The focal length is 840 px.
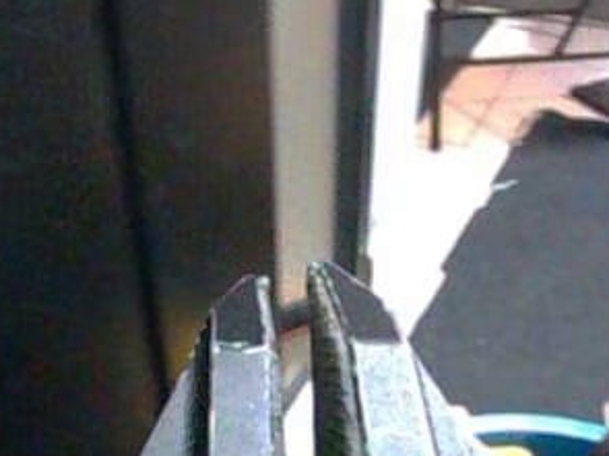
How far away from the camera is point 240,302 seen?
9.9cm

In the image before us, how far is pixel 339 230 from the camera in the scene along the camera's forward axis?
1.34m

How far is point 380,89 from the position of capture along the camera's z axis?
125.3 cm

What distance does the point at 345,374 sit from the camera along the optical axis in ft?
0.28

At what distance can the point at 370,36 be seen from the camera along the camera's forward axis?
1.17 m

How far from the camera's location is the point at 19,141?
189mm

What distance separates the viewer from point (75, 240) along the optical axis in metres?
0.22

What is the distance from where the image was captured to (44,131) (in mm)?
197

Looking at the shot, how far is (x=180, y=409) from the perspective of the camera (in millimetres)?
85
